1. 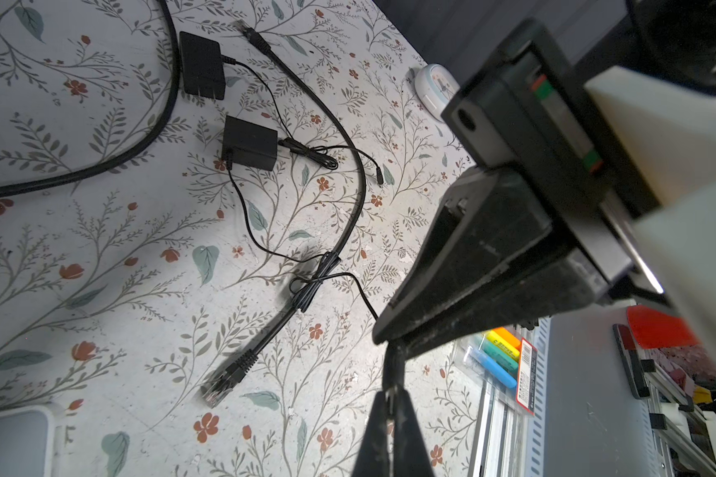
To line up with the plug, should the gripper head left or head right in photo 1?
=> left
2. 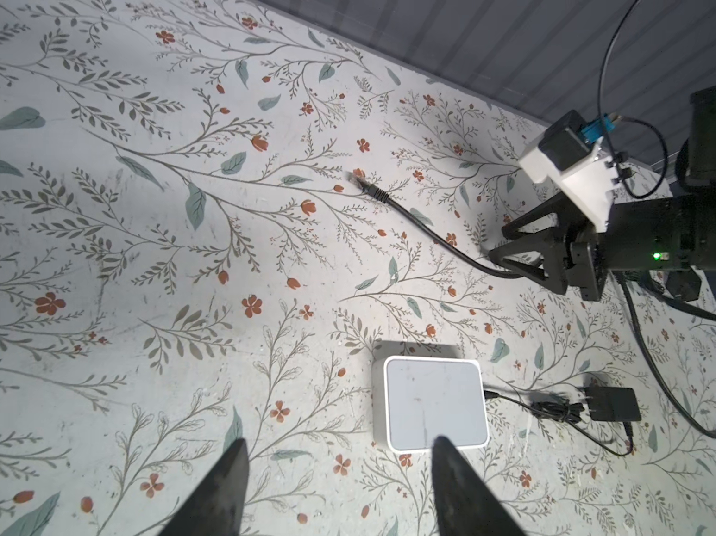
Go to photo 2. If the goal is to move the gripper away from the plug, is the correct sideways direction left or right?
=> left
